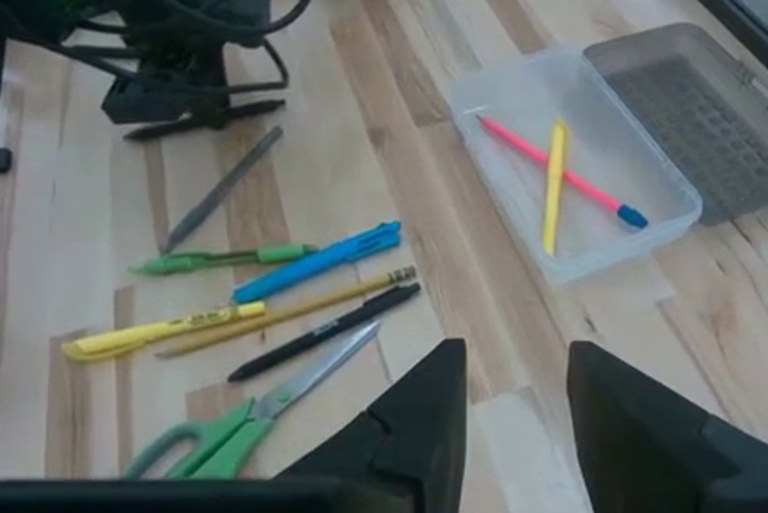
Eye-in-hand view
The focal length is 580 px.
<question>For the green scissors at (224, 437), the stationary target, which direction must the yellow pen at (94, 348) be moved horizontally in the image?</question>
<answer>right</answer>
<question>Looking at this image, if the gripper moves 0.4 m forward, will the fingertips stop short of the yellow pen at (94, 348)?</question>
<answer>no</answer>
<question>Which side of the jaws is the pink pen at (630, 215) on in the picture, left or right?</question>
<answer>right</answer>
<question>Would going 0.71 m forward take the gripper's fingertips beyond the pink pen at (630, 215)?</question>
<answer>yes</answer>
